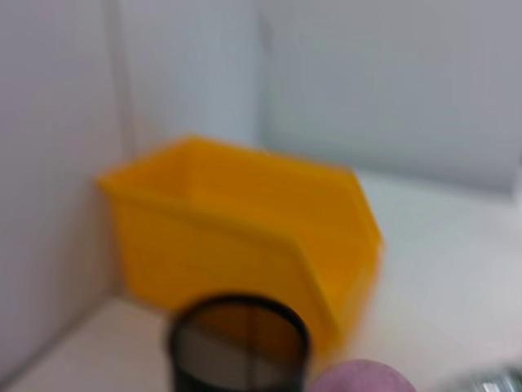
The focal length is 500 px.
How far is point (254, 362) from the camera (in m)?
0.333
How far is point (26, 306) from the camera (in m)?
0.382
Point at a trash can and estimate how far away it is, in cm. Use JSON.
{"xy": [236, 343], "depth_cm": 32.9}
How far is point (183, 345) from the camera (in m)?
0.298
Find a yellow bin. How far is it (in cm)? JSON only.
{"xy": [216, 218], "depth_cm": 38.1}
